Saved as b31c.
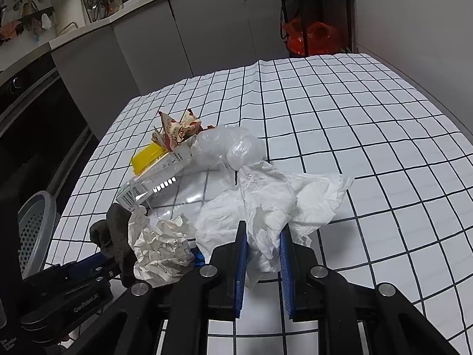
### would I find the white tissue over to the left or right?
Left.

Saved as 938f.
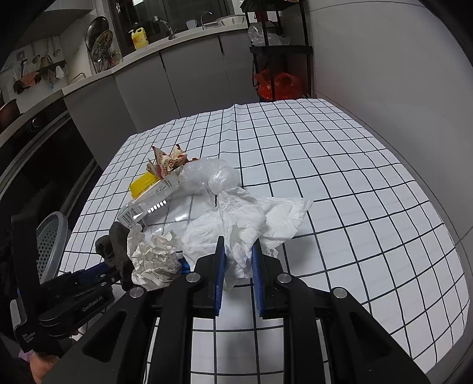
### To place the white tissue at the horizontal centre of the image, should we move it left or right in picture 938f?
Right.

